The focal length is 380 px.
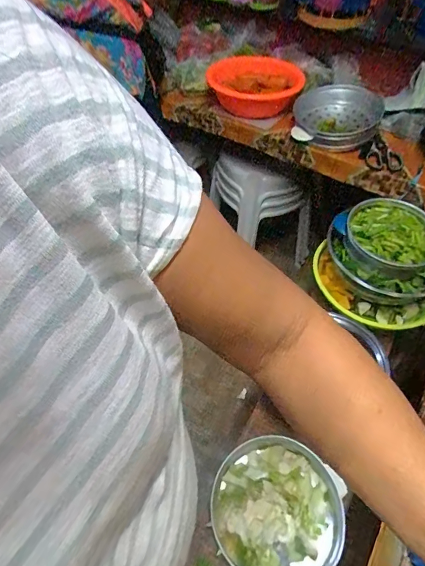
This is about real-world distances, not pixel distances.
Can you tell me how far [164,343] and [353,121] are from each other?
1094 mm

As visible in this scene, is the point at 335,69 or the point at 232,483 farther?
the point at 335,69

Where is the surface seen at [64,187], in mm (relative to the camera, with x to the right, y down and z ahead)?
(-59, -38, 152)

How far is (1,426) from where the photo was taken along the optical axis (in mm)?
147

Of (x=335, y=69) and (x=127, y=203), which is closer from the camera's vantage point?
(x=127, y=203)

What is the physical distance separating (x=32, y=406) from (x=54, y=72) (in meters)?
0.134

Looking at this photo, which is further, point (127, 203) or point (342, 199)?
point (342, 199)

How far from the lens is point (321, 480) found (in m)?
0.750

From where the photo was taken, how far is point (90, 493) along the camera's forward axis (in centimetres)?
17.0

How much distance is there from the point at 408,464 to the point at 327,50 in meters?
1.370

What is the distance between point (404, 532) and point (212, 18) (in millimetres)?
1518

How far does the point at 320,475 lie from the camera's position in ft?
2.469

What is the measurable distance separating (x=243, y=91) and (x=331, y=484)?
3.123 ft

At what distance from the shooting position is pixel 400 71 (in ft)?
4.419

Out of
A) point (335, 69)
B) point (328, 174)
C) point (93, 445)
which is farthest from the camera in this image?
point (335, 69)

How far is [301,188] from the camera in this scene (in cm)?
120.1

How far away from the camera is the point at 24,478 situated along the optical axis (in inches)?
6.05

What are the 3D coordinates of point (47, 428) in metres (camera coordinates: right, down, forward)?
(-0.068, 0.061, 0.158)

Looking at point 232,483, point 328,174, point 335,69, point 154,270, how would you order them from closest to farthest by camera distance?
1. point 154,270
2. point 232,483
3. point 328,174
4. point 335,69

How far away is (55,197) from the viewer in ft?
0.505

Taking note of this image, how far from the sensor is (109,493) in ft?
0.582

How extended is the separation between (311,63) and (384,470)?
1220 mm

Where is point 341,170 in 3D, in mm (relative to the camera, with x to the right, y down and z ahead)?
(352, -307, 1035)
